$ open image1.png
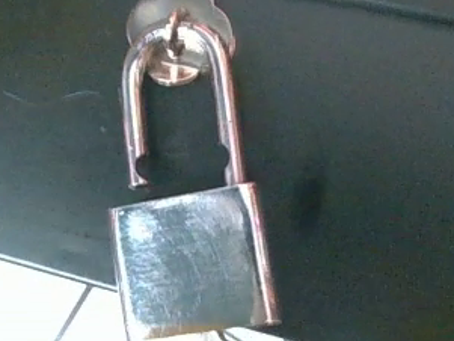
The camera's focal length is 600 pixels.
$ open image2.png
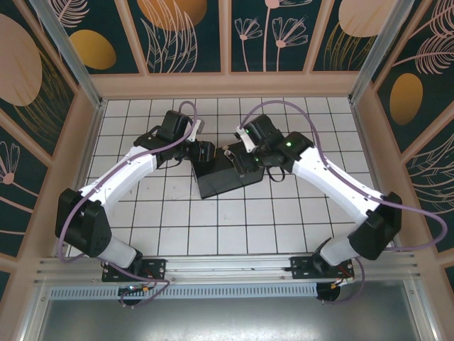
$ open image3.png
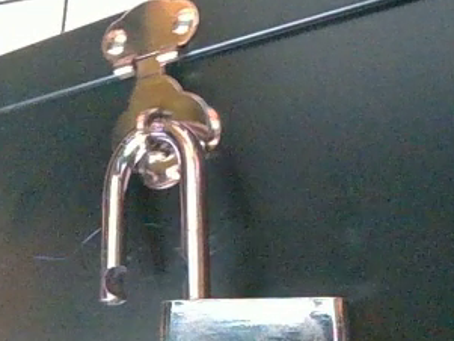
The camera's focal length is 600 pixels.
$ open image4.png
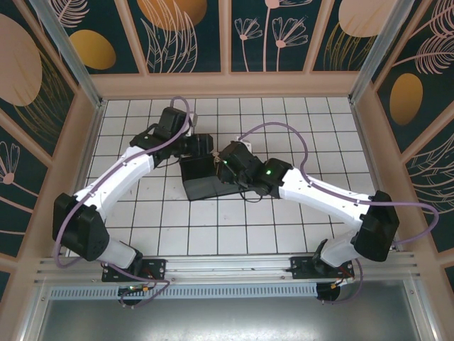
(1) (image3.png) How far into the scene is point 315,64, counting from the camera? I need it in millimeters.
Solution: Estimated at 107mm.
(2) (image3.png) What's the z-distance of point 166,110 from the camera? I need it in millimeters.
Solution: It's 108mm away.
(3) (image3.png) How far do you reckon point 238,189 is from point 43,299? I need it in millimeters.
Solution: Around 54mm, point to point.
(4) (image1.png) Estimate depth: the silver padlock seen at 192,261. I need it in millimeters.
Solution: It's 104mm away.
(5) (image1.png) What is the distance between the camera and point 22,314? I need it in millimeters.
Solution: About 312mm from the camera.
